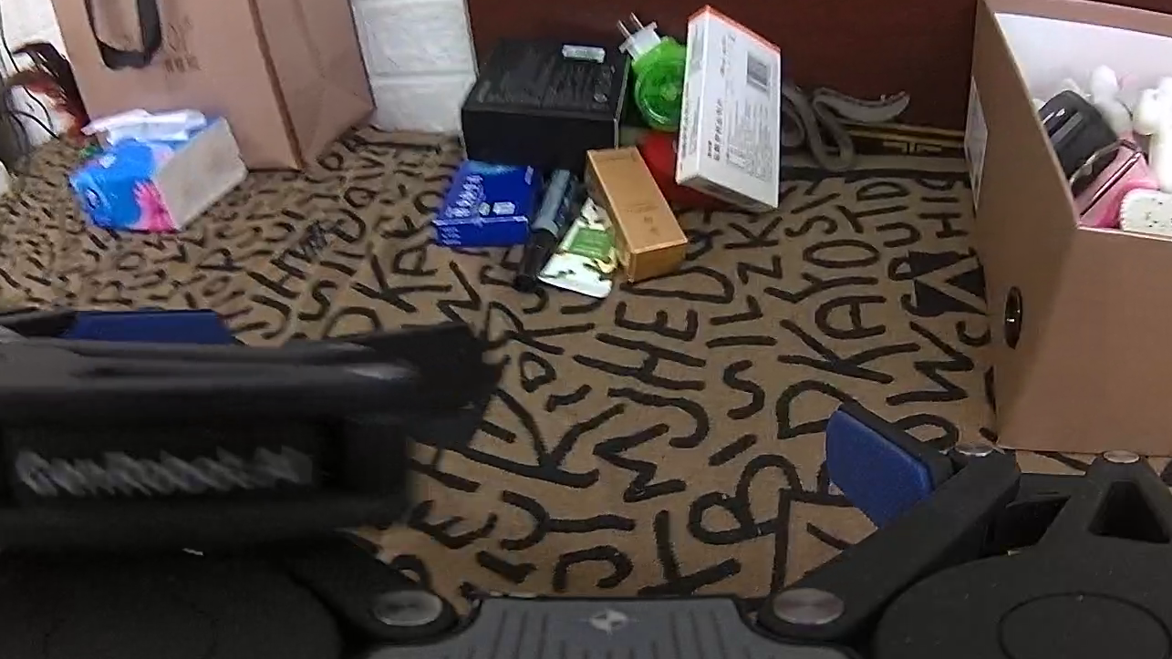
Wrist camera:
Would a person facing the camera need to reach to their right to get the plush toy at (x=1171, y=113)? no
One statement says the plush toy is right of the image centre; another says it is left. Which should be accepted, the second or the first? the first
